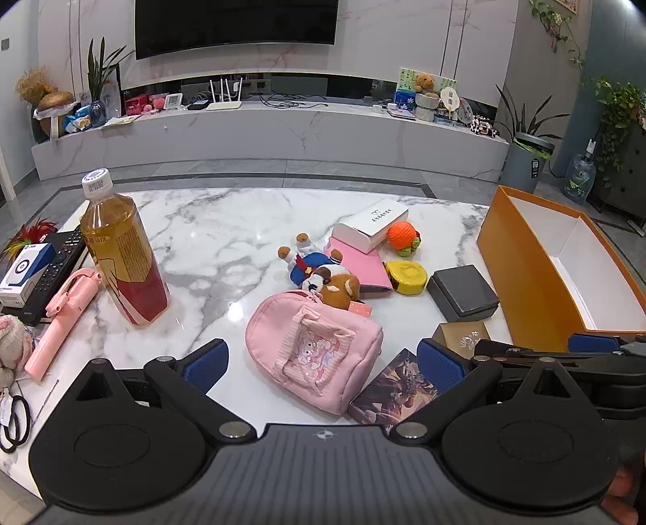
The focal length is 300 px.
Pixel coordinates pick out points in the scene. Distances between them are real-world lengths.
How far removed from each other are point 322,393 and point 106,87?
7.353ft

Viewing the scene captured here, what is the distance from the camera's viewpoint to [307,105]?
1.530 meters

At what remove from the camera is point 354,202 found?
54.3 cm

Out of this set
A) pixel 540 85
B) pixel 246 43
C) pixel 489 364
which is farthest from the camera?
pixel 540 85

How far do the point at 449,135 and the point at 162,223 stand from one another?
1636 millimetres

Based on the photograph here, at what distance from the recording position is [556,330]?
0.246m

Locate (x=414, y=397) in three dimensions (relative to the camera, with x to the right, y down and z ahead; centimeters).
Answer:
(8.2, 11.7, 25.2)

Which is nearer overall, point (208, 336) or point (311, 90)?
point (208, 336)

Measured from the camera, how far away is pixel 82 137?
4.389 feet

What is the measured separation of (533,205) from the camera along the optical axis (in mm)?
417

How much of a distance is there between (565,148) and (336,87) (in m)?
1.906

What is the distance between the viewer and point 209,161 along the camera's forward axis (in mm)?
1571

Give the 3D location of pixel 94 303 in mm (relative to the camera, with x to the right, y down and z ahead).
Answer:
(-310, 44, 318)

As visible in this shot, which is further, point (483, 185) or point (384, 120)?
point (483, 185)

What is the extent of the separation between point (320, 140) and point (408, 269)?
54.44 inches

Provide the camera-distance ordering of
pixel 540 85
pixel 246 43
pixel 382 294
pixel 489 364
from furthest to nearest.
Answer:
pixel 540 85 > pixel 246 43 > pixel 382 294 > pixel 489 364

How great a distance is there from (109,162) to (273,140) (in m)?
1.114

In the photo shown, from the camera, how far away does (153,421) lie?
5.5cm

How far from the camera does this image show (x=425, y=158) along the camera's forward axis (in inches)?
64.64

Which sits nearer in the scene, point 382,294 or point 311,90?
point 382,294

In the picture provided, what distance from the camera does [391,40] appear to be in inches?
53.20

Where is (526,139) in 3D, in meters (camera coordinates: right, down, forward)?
(1.169, -0.764, 1.347)

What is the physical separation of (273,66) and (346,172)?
79.5cm
